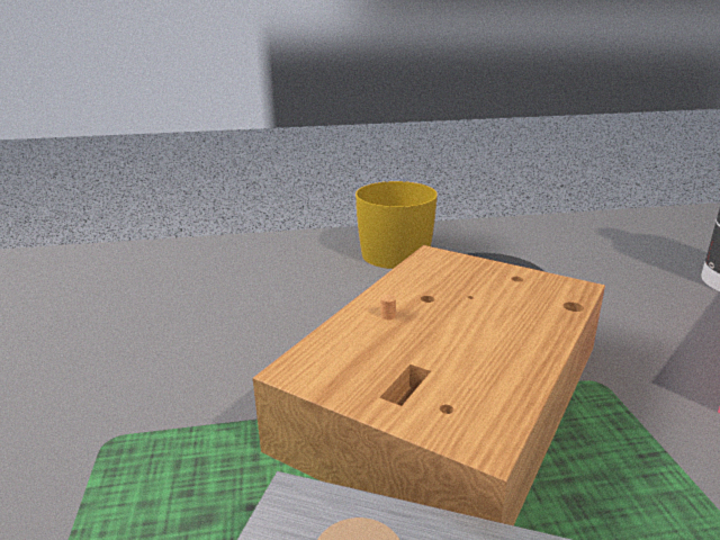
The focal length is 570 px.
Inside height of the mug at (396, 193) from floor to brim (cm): 5.6
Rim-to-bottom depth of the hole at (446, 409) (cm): 0.5
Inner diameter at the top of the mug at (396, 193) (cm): 7.6
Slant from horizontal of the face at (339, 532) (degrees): 0
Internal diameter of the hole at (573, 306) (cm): 1.3
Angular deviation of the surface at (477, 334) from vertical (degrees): 90
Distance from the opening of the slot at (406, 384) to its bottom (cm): 1.5
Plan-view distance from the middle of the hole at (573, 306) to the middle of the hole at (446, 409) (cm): 13.8
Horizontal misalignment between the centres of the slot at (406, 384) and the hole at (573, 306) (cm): 13.9
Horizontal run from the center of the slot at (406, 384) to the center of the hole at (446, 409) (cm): 2.7
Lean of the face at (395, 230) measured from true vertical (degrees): 4
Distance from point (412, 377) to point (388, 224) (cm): 22.7
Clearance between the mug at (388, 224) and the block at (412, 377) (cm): 6.1
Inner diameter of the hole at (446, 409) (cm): 0.7
